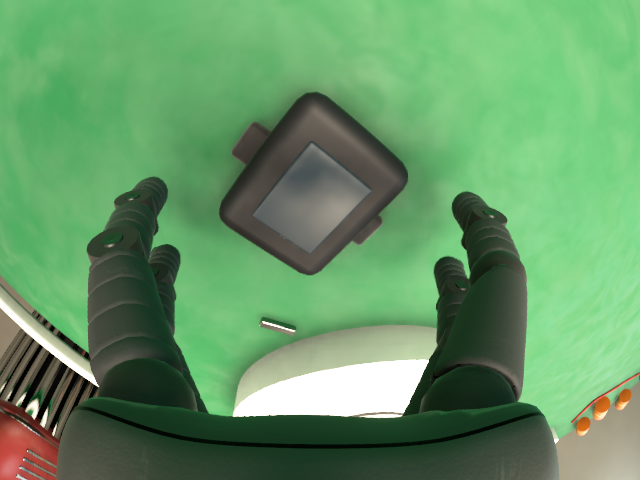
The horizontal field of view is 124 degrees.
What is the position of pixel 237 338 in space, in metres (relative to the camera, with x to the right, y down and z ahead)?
(-0.068, 0.082, 0.230)

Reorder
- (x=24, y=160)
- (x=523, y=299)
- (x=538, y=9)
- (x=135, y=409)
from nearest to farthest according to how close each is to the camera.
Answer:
(x=135, y=409), (x=523, y=299), (x=538, y=9), (x=24, y=160)

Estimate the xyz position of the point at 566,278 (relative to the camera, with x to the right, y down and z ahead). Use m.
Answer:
(0.230, 0.036, 0.208)

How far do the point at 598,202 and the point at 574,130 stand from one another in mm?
77

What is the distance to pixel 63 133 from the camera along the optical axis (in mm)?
133

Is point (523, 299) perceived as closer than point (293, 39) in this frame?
Yes

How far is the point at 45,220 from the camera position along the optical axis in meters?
0.166

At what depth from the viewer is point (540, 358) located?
0.280m

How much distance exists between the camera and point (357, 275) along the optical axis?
0.196 meters

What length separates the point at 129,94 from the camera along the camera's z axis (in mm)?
127

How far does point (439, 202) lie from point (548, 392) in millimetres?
463

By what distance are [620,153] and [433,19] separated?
192 millimetres

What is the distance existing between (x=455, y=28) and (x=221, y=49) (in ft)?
0.392

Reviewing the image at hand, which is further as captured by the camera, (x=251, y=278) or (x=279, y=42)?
(x=251, y=278)

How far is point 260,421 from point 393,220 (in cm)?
15.3

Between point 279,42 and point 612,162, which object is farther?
point 612,162

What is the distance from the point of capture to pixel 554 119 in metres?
0.136

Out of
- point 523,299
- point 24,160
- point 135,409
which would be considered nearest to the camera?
point 135,409

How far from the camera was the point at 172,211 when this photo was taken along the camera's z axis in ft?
0.549

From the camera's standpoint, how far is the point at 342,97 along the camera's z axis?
0.447 feet

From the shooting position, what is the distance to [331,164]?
130 millimetres

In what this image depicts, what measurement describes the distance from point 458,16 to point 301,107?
0.098m

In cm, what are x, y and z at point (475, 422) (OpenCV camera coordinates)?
(2.2, 2.5, 3.2)
